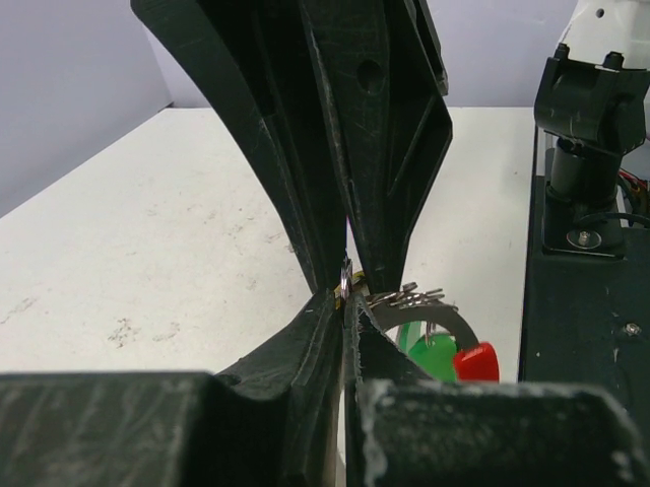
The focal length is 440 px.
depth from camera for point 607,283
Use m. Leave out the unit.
0.358
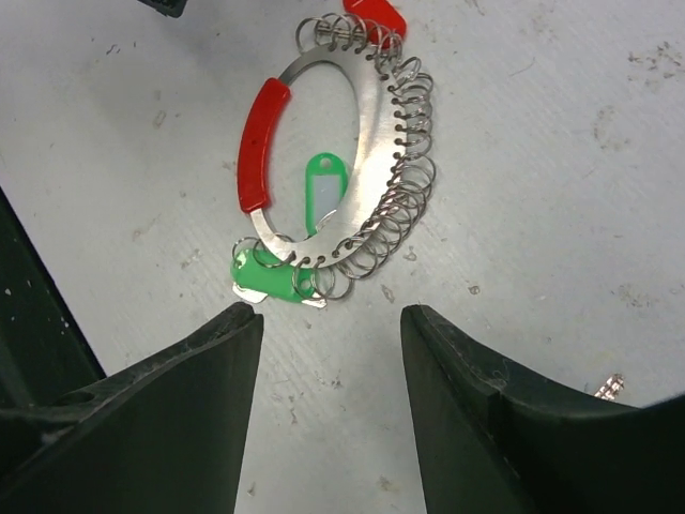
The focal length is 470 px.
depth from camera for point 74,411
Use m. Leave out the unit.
0.062
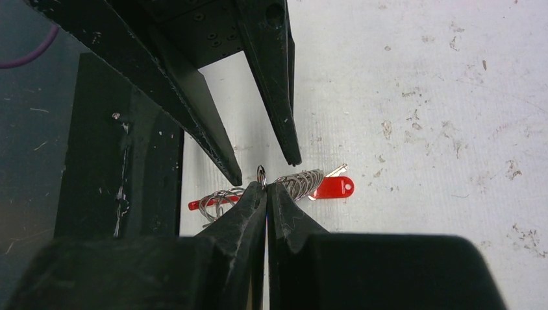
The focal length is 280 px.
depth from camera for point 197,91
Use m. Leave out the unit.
0.142
